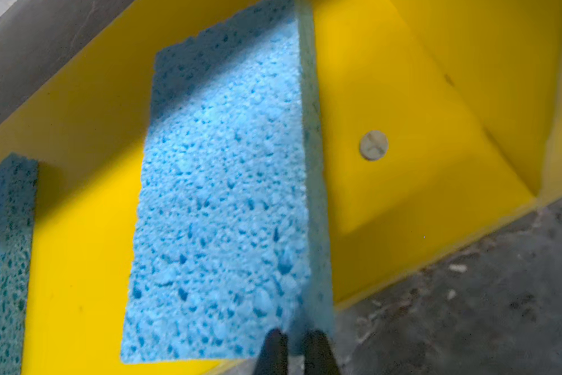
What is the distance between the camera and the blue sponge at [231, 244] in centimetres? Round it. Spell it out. twelve centimetres
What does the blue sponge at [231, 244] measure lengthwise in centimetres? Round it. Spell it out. eleven centimetres
